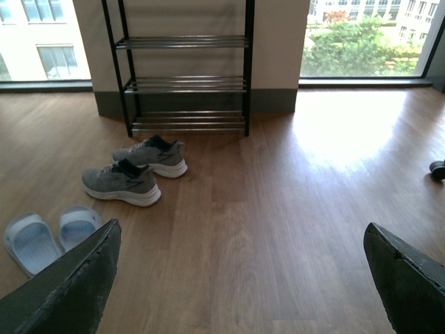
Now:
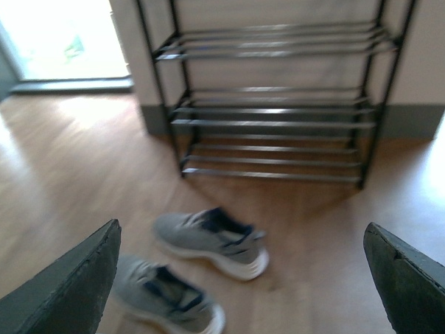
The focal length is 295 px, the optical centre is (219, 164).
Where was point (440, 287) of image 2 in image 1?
on the gripper
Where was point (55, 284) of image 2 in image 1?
on the gripper
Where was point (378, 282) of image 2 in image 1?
on the gripper
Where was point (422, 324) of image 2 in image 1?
on the gripper
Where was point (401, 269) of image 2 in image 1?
on the gripper
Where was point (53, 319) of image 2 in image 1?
on the gripper
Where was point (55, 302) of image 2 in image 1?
on the gripper
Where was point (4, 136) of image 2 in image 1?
out of view
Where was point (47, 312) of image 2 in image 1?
on the gripper
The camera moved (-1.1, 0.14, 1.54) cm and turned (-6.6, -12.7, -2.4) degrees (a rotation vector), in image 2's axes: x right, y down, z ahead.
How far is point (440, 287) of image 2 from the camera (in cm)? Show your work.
Same point in image 1: it moves with the camera, so can't triangulate
Depth by eye ~ 7.0 cm
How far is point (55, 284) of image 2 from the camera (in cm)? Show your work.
Same point in image 1: it moves with the camera, so can't triangulate
Depth by eye ~ 6.7 cm
